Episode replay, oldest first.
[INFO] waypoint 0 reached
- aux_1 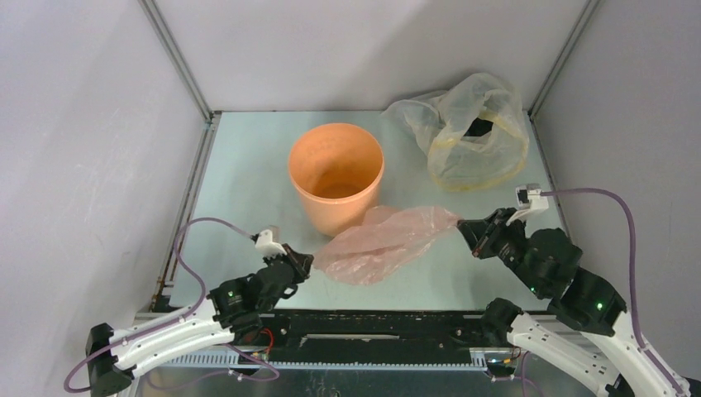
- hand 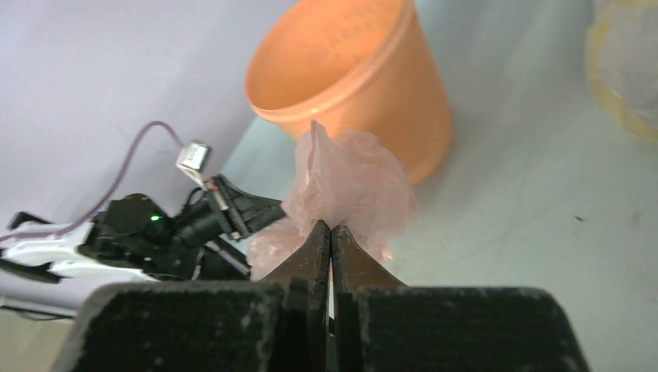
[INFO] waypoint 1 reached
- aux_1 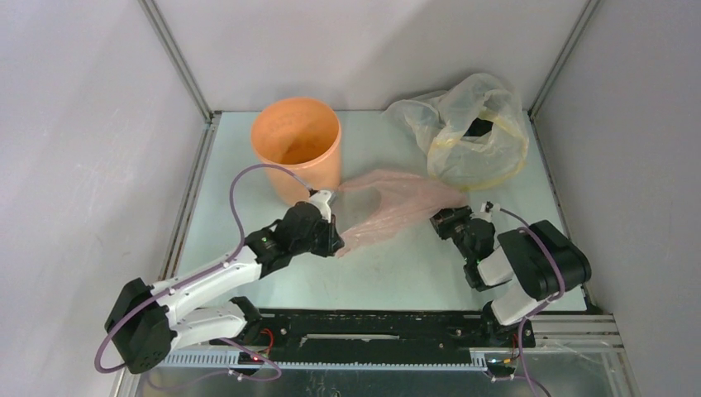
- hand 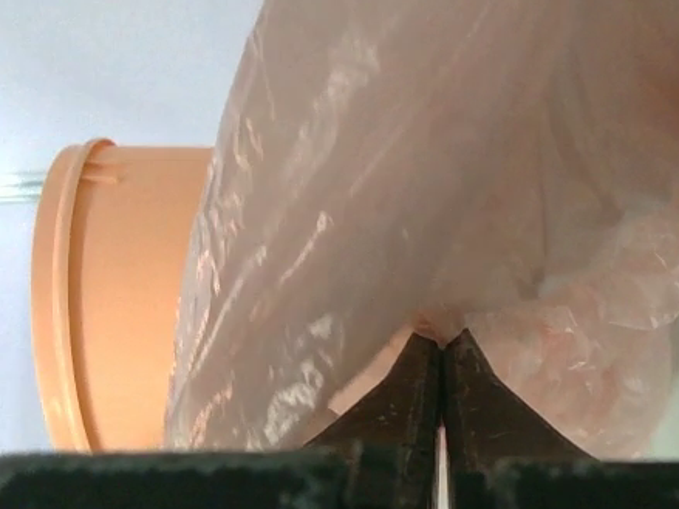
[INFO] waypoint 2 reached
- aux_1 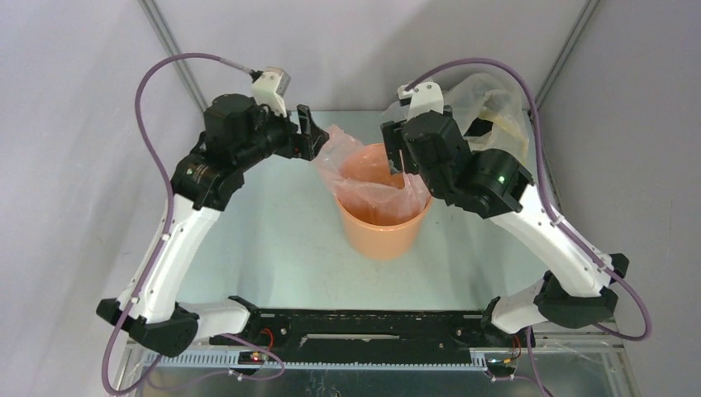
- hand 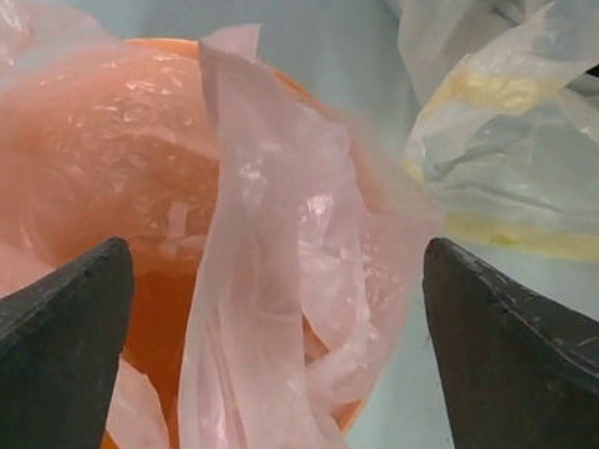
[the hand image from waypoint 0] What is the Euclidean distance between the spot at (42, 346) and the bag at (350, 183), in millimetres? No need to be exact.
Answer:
1146 mm
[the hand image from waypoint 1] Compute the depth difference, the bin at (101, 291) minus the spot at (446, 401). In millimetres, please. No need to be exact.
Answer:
285 mm
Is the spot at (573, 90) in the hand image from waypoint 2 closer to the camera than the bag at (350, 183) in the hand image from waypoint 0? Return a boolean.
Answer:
false
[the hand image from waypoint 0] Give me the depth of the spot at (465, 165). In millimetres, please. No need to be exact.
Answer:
486 mm
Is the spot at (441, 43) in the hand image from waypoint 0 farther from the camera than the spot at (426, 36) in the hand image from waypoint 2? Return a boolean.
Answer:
true
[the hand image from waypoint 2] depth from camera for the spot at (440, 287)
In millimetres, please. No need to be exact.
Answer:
137 mm
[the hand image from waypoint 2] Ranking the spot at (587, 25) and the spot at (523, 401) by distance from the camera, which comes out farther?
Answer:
the spot at (587, 25)
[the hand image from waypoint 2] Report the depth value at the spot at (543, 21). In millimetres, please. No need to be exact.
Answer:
434 mm
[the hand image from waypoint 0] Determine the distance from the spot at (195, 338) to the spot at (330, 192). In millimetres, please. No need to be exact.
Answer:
118 mm
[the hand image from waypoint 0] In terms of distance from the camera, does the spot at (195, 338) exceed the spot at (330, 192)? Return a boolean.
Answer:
false
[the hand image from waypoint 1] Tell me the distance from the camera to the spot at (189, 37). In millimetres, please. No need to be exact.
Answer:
661 mm
